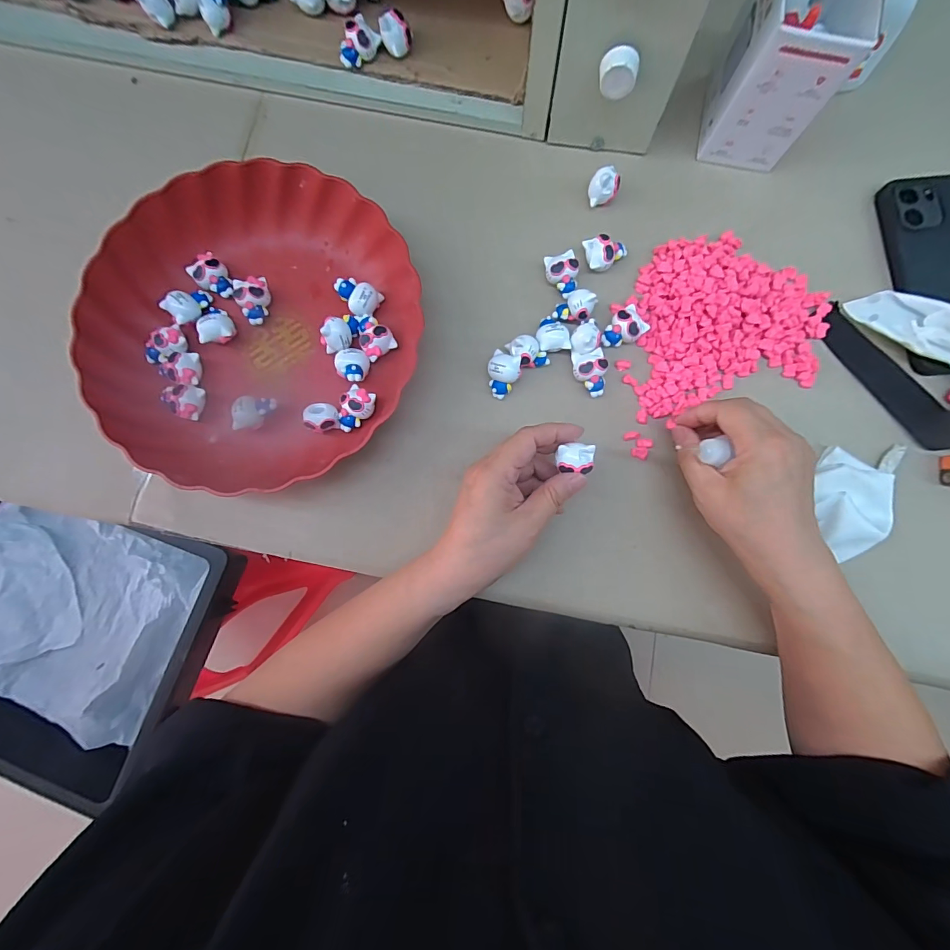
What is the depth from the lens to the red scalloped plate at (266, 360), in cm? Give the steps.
Edge pixels: (71, 327), (424, 327)
True size across the line of sight ≈ 26.9 cm
Size in pixels = 424 − 71 = 353 px
Focal length ≈ 420 px
Distance = focal length × true size / size in pixels = 420 × 26.9 / 353 = 32.0 cm
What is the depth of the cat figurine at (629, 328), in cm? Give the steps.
Edge pixels: (602, 342), (640, 316)
True size across the line of sight ≈ 3.7 cm
Size in pixels = √((640 − 602)² + (342 − 316)²) = 46 px
Distance = focal length × true size / size in pixels = 420 × 3.7 / 46 = 33.8 cm
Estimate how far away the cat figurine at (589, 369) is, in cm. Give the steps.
Edge pixels: (596, 348), (596, 397)
True size across the line of sight ≈ 3.9 cm
Size in pixels = 397 − 348 = 49 px
Distance = focal length × true size / size in pixels = 420 × 3.9 / 49 = 33.4 cm
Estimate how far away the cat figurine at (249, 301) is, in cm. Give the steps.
Edge pixels: (253, 276), (253, 325)
True size across the line of sight ≈ 3.9 cm
Size in pixels = 325 − 276 = 49 px
Distance = focal length × true size / size in pixels = 420 × 3.9 / 49 = 33.4 cm
